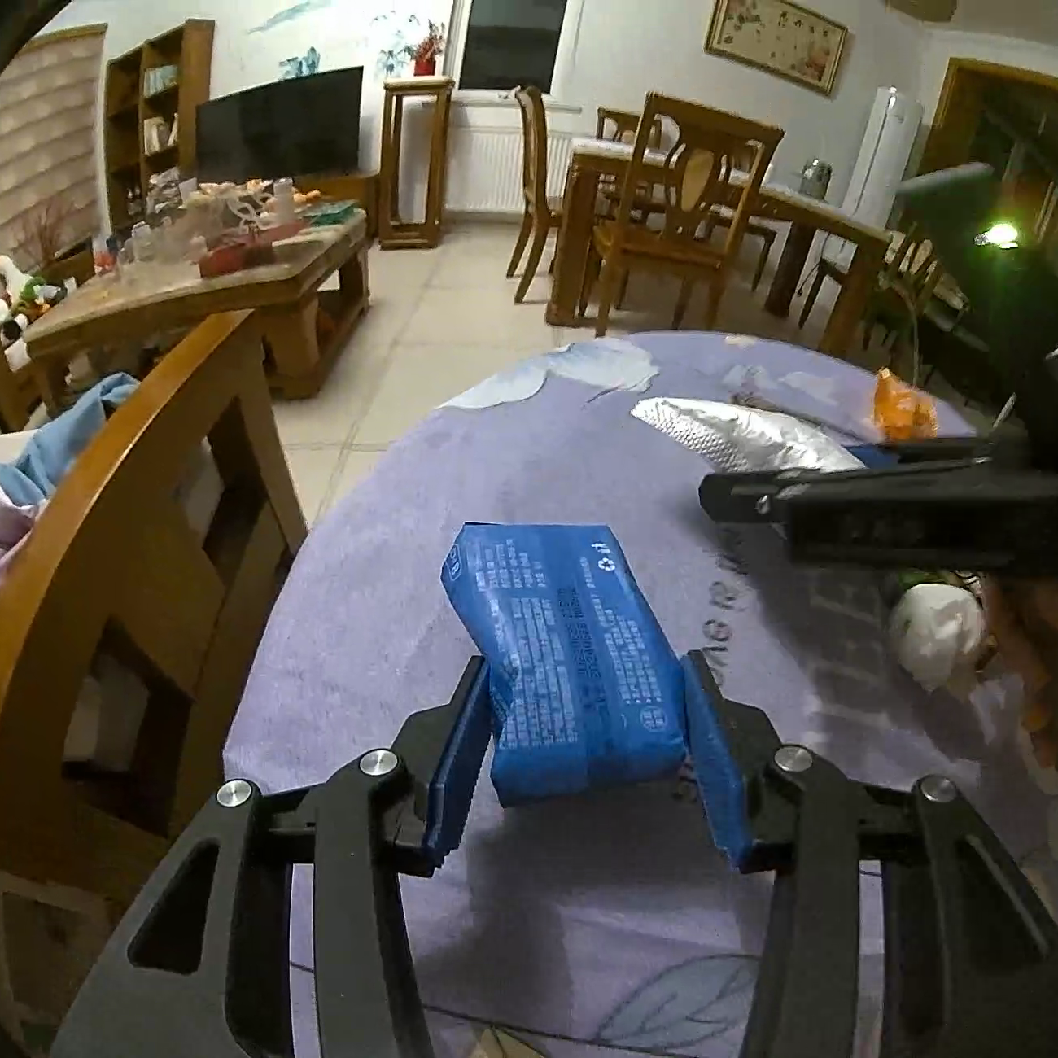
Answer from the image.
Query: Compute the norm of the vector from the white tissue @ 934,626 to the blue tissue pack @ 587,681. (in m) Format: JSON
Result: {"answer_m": 0.117}
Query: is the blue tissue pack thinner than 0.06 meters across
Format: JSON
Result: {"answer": true}
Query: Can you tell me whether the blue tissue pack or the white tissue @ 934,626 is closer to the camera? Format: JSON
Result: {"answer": "blue tissue pack"}
